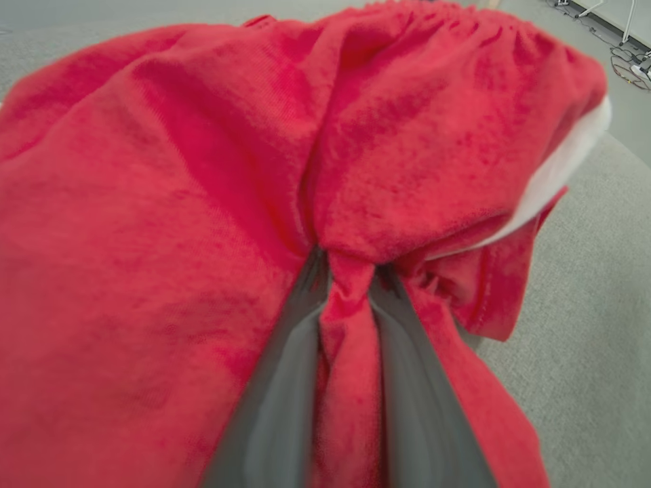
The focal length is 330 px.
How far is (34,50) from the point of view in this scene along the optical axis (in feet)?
0.66

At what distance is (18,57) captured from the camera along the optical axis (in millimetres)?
192

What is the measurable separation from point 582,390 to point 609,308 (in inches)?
3.15

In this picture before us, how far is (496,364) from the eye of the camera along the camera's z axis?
0.16m

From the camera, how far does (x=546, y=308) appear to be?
0.19 m

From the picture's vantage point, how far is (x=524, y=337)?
0.18 metres

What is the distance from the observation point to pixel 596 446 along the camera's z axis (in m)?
0.16

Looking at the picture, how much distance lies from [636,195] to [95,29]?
517 mm

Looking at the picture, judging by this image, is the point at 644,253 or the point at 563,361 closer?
the point at 563,361

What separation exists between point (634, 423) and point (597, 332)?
2.09 inches

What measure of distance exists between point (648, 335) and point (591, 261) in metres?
0.06

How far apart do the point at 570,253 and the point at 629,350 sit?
0.07 m

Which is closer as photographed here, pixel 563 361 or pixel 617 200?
pixel 563 361

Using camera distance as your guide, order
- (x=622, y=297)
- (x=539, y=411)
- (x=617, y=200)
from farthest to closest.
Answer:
1. (x=617, y=200)
2. (x=622, y=297)
3. (x=539, y=411)

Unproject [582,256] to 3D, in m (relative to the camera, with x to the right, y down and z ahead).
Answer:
(0.192, 0.009, 0.236)

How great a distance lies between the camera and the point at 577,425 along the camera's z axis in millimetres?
160

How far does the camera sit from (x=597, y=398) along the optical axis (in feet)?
0.57

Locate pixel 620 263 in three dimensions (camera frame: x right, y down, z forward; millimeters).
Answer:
(237, 16, 249)

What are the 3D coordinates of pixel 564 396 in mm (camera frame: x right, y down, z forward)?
(125, 80, 166)

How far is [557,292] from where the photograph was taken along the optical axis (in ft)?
0.67

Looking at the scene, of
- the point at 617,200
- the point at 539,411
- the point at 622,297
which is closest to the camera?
the point at 539,411

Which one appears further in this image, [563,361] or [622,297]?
[622,297]

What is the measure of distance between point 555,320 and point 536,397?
55mm
